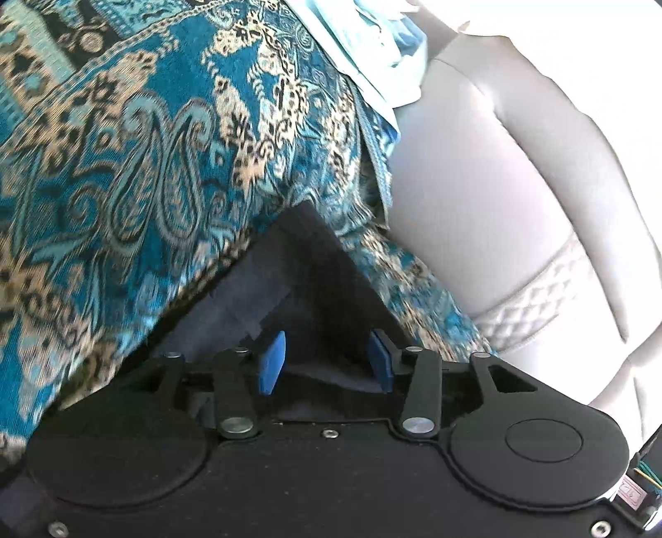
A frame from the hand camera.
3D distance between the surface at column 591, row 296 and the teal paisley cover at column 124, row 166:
601mm
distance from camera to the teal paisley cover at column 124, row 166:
118mm
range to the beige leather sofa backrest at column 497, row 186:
369mm
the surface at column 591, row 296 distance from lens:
376mm
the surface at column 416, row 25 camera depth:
411mm
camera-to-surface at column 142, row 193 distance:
128mm
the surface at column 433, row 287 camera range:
416mm
